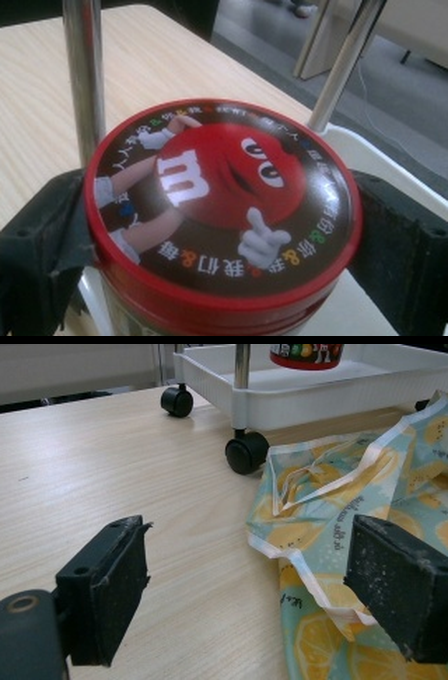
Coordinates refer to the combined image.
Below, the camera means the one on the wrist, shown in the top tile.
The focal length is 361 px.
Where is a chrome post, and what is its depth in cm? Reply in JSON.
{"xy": [82, 59], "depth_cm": 11.9}
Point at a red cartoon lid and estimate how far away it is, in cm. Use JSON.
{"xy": [218, 184], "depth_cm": 8.0}
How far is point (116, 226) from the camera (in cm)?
7.3
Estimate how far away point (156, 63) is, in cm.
42.2
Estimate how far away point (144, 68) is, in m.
0.412
